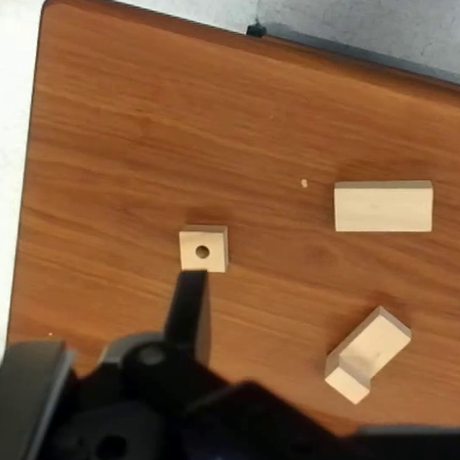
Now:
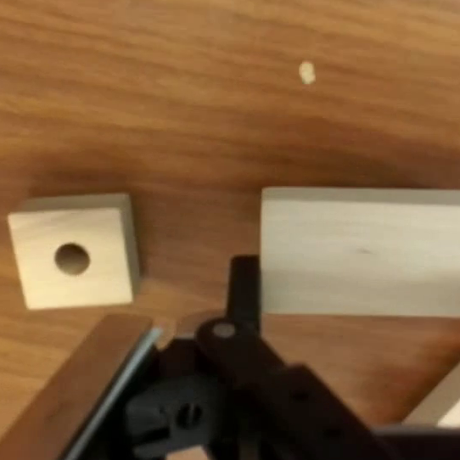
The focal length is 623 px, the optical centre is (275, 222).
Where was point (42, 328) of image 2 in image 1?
hidden
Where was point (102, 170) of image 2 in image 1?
[216, 215]
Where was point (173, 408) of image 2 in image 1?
on the gripper
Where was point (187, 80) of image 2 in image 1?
[254, 182]
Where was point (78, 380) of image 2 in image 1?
on the gripper
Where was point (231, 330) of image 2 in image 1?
on the gripper
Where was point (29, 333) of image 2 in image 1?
hidden
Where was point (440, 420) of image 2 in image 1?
[350, 334]
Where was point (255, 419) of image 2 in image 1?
on the gripper
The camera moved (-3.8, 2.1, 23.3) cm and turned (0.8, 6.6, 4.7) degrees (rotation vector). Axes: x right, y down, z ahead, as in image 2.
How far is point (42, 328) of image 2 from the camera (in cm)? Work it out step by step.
Match in image 1: hidden, so can't triangulate
Depth ≈ 19.0 cm
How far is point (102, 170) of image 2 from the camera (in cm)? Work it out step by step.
Match in image 1: (216, 215)
Lens distortion: small
Without the rotation = (216, 215) rotated by (-0.8, -6.6, -4.7) degrees = (143, 232)
Shift in y = 232 - 170 = 62 px
Pixels from centre = 232 - 222 = 10 px
Depth = (focal length * move down - pixels from centre * move ahead) / shift = (623 * 2.1 - 10 * 23.3) / 62 = (1308.3 - 233) / 62 = 1075.3 / 62 = 17.3 cm
